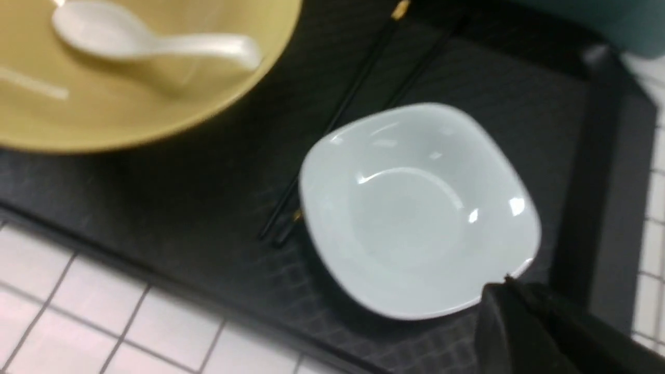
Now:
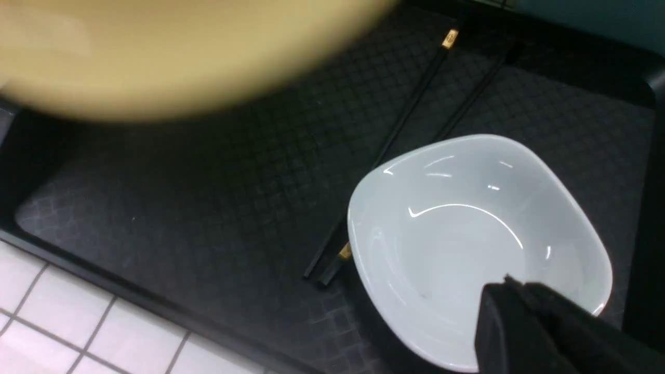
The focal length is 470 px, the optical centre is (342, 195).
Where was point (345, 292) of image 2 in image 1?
[299, 249]
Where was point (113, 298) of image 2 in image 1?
[74, 254]
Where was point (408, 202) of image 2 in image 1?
[356, 168]
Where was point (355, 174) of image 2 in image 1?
[308, 138]
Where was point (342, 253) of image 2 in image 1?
[295, 215]
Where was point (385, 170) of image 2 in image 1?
[334, 138]
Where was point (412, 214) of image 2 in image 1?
[360, 180]
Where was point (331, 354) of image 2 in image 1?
[283, 305]
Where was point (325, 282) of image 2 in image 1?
[279, 241]
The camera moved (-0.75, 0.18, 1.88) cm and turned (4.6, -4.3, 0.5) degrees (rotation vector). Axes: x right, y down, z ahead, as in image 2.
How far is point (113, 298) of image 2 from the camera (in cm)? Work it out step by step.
In image 1: (74, 254)
Lens distortion: small
Without the rotation = (74, 254) rotated by (-4.6, 4.3, -0.5) degrees = (116, 292)
Parallax in y = 292 - 298 = -6 px, too small to triangulate
Estimated depth ~ 27.7 cm
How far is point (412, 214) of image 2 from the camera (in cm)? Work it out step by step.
In image 1: (360, 180)
Lens distortion: small
Without the rotation = (360, 180) rotated by (-4.6, 4.3, -0.5) degrees = (396, 217)
Parallax in x = 396 - 412 = -16 px
Pixels from centre = 396 - 342 = 54 px
Depth = (focal length * move right - pixels from centre * move ahead) / parallax = (470 * (-0.75) - 54 * 1.88) / (-16) = (-352.5 - 101.52) / (-16) = -454.02 / (-16) = 28.4 cm
